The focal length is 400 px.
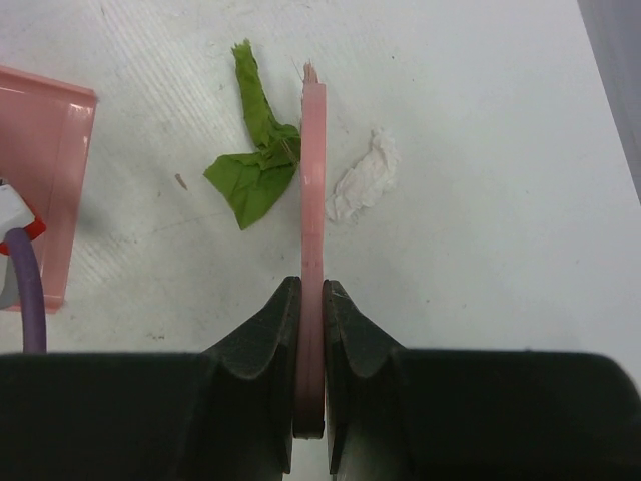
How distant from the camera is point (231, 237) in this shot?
288 millimetres

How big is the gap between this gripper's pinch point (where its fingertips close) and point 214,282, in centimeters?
16.0

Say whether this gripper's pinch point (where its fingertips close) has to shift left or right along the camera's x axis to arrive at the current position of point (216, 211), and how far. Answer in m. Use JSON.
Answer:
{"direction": "left", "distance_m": 0.070}

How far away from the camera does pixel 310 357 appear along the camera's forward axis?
0.115 metres

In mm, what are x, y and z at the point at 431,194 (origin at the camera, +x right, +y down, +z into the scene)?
(94, -37, 328)

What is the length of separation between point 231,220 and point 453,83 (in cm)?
20.5

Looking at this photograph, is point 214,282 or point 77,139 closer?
point 77,139

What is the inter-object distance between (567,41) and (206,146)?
317 millimetres

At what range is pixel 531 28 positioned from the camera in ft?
1.062

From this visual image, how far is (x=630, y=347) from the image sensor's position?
437mm

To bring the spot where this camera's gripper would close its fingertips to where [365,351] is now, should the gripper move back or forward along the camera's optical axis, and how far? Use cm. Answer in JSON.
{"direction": "back", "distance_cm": 7.0}

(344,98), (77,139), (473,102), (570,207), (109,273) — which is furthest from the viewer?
(570,207)

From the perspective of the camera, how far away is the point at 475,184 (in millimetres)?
338

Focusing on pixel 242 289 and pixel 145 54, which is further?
pixel 242 289

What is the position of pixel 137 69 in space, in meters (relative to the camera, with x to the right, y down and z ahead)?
(-0.116, -0.109, 0.250)

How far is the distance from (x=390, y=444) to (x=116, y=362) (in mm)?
27

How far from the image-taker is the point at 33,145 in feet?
0.793

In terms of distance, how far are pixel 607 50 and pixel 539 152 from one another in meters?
0.112

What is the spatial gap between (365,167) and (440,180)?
6.9 cm

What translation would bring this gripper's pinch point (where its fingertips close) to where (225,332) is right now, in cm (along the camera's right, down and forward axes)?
(-6.8, 5.2, 15.1)

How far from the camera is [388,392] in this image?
40 mm

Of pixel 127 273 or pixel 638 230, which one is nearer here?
pixel 127 273

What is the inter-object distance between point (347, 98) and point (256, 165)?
0.084 metres

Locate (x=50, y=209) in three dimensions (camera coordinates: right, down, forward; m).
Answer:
(-0.172, -0.019, 0.251)

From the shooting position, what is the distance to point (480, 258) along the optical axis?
1.162 ft

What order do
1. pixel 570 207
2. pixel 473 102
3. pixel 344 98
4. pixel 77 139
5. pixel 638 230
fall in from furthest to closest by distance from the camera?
pixel 638 230 → pixel 570 207 → pixel 473 102 → pixel 344 98 → pixel 77 139

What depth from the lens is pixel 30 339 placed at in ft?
0.461
